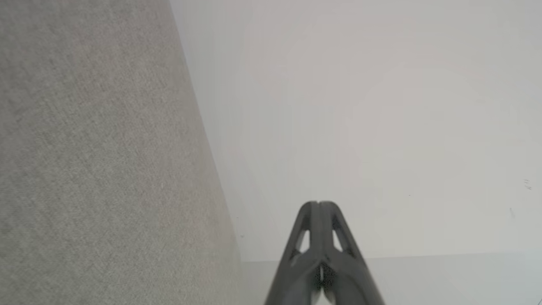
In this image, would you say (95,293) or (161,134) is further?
(161,134)

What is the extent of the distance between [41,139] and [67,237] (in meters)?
0.053

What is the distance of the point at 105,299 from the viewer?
0.663ft

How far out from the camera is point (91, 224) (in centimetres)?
19.8

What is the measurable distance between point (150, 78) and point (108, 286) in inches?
6.11

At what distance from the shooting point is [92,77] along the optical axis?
0.207 metres

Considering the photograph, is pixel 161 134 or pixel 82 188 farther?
pixel 161 134

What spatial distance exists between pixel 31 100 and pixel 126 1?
0.116 meters

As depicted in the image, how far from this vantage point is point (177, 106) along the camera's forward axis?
1.008 ft

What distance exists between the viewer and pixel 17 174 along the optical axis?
15.9cm

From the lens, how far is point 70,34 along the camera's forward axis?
0.636 ft

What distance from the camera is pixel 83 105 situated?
0.199m

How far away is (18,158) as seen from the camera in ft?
0.524

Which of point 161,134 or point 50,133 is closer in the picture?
point 50,133

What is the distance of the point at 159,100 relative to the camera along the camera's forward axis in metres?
0.278

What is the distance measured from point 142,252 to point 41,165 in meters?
0.098

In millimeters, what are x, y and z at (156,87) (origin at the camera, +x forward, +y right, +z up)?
(274, -93, 53)

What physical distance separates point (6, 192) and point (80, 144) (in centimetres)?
4.8

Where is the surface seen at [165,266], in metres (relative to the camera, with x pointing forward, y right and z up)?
(0.265, -0.084, -0.092)

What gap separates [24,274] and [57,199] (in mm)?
38

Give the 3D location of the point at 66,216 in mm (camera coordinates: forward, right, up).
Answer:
(183, -109, -34)
